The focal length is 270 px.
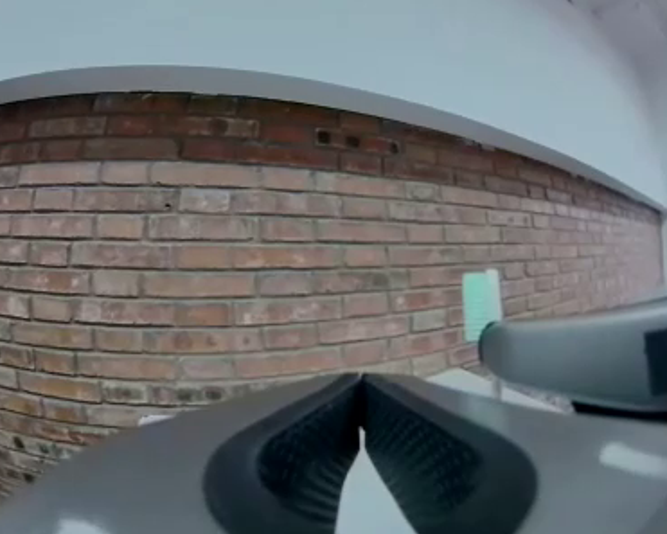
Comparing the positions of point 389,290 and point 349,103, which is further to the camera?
point 389,290

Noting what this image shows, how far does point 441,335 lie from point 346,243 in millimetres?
361

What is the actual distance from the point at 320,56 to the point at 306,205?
0.317 metres

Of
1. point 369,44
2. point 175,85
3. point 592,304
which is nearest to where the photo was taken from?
point 175,85

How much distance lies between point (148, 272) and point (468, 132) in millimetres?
850

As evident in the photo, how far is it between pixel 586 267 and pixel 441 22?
117.6cm

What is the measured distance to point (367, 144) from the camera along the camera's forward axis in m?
0.632

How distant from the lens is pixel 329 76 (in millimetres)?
456

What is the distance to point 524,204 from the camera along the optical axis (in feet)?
2.637

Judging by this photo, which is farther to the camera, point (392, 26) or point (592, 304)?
point (592, 304)

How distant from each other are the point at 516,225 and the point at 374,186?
0.541 meters

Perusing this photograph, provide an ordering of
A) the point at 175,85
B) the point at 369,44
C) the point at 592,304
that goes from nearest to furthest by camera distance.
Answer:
the point at 175,85 < the point at 369,44 < the point at 592,304

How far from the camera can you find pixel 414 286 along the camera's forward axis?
2.192 feet

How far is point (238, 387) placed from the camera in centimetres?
54.6

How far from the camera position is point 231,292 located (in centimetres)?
54.6

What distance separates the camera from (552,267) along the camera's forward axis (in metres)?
0.854

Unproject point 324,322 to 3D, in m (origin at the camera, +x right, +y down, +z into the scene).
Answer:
(-0.020, 0.124, 0.601)

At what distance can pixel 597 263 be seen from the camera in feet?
3.236

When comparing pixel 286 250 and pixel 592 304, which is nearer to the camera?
pixel 286 250

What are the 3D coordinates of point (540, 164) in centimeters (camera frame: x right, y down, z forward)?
(80.6, -38.7, 84.3)

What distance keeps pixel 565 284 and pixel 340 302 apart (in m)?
0.951

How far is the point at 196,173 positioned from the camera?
523 mm

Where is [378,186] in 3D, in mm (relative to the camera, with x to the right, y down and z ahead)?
(110, -199, 641)
